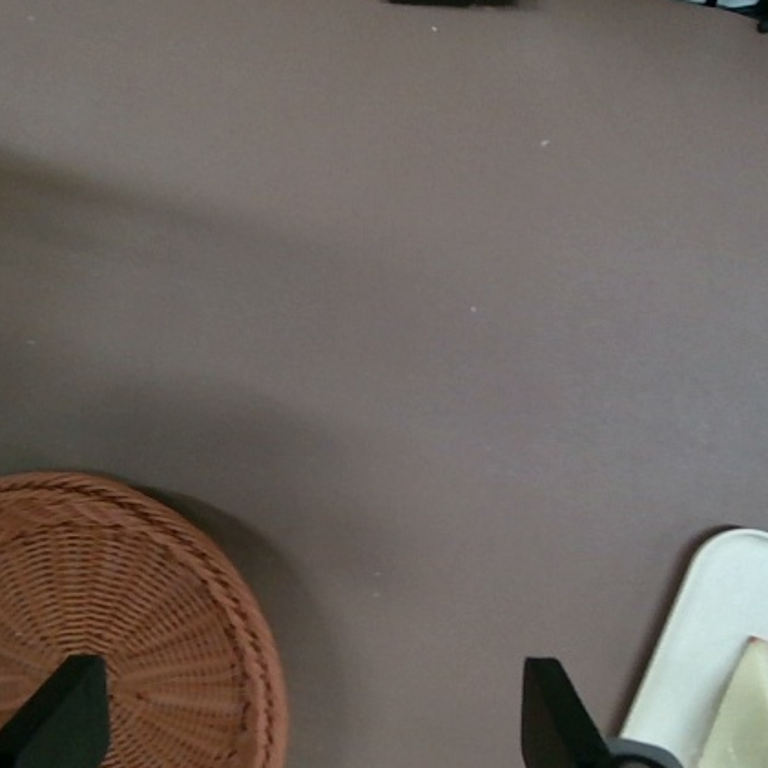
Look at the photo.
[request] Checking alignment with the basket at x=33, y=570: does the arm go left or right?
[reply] Left.
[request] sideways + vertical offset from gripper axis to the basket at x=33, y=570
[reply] Left 21.5 cm and down 8.8 cm.
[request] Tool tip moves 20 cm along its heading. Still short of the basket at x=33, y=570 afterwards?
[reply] Yep.
